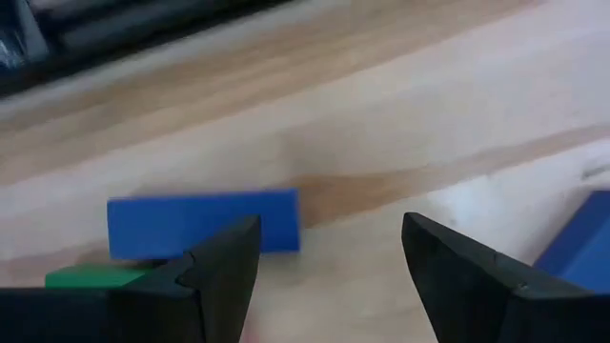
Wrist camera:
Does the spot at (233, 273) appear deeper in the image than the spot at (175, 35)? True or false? false
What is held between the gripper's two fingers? Nothing
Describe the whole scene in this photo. Two dark gripper fingers reach in from the bottom edge over a pale surface with brown wood-like grain. A blue block and part of a green one are on the left, and another blue block is at the right edge. A black object crosses the top left corner, and the picture is rather blurry.
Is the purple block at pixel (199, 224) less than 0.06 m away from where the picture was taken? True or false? false
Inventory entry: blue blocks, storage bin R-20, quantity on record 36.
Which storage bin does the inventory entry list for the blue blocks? The blue blocks are listed in storage bin R-20.
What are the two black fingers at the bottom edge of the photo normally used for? Grasping and picking up objects
